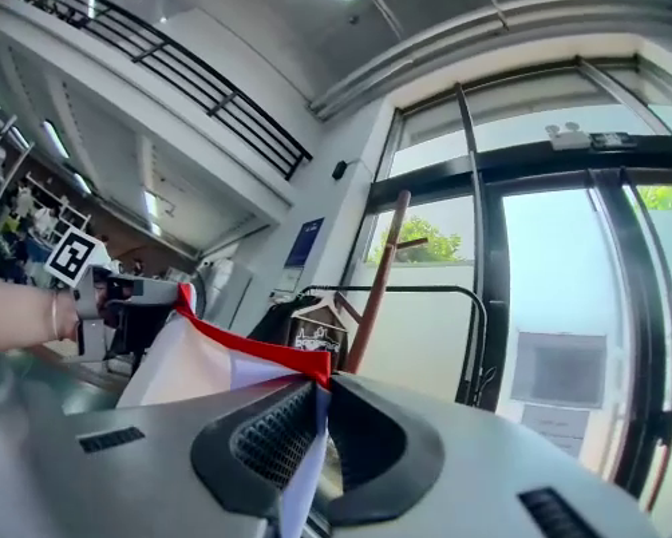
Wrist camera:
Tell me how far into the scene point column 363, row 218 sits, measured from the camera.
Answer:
Somewhere near 1.73 m.
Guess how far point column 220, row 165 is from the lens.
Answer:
Maybe 1.81 m.
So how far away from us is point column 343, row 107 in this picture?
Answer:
2.85 m or so.
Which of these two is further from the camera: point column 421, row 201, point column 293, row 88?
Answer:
Point column 293, row 88 is the more distant one.
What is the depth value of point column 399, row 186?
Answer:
I'd say 1.59 m.
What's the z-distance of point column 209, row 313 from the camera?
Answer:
Roughly 1.80 m from the viewpoint.
